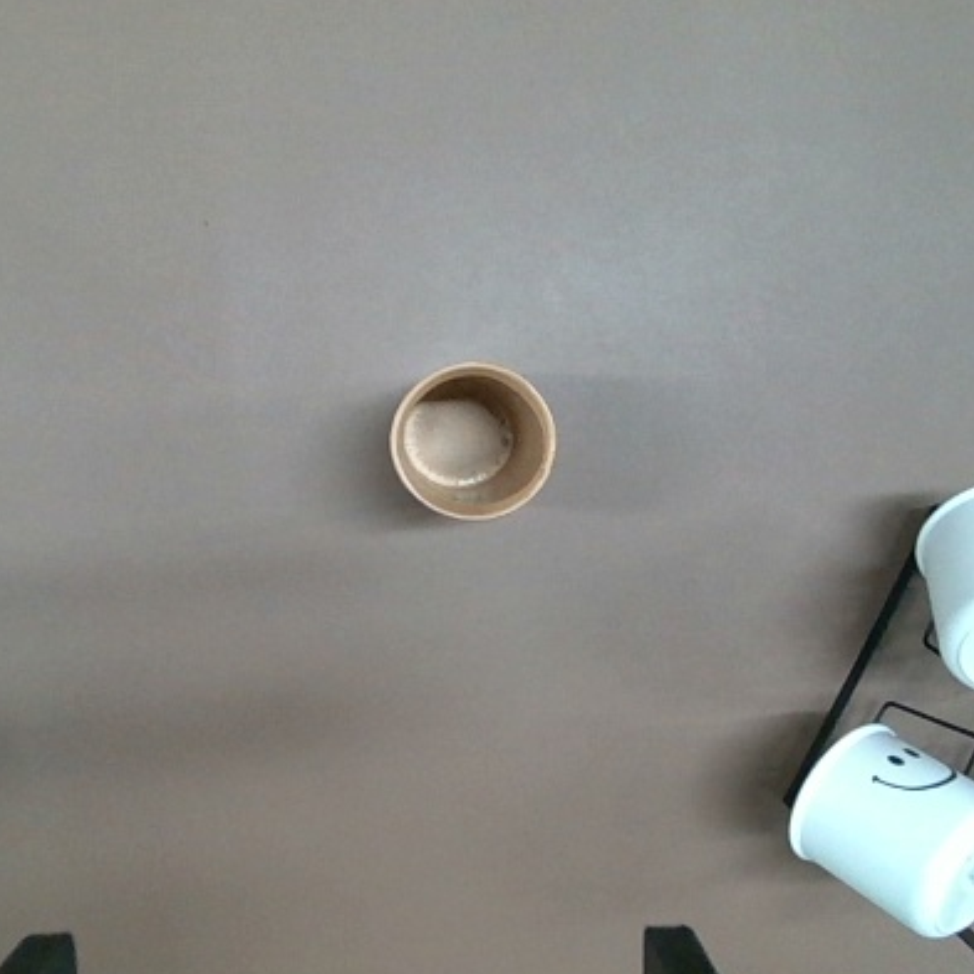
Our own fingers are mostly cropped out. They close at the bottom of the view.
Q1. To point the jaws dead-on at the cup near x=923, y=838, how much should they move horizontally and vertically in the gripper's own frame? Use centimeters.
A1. 27.0 centimeters to the right and 10.6 centimeters down.

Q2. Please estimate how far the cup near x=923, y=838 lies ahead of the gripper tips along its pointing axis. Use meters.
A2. 0.319 meters.

